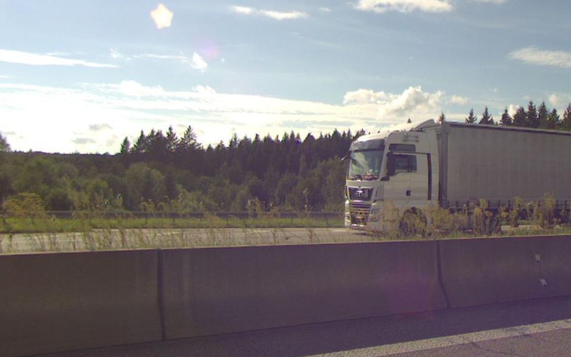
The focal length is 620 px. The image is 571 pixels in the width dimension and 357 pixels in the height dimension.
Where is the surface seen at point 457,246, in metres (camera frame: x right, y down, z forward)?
(2.23, 0.85, 7.84)

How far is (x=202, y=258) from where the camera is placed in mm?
6420

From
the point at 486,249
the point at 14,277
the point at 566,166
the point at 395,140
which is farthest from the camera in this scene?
the point at 566,166

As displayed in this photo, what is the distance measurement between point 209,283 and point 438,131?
56.3 feet

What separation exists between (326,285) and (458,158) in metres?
16.6

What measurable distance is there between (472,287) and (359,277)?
65.1 inches

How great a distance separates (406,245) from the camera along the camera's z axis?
7572 mm

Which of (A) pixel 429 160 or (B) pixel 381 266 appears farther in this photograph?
(A) pixel 429 160

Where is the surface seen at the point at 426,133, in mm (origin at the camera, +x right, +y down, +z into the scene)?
(5139, -1577, 21930)

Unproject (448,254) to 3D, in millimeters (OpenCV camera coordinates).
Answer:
(2107, 940, 7806)

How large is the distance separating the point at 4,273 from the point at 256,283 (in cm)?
237

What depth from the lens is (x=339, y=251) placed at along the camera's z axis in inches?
280

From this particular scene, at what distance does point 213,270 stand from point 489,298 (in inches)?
141

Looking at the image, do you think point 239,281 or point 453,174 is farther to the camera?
point 453,174

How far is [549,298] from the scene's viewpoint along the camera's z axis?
25.5 ft

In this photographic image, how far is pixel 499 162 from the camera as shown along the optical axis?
75.9 feet

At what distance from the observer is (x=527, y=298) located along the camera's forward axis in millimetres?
7695

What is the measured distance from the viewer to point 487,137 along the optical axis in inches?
901

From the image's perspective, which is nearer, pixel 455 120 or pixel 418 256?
pixel 418 256

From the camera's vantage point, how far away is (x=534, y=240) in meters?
8.55

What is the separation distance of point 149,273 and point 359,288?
240 cm

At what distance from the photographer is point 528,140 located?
24011 mm

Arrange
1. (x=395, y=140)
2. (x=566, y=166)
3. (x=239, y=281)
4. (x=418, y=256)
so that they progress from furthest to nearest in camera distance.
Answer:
(x=566, y=166) → (x=395, y=140) → (x=418, y=256) → (x=239, y=281)
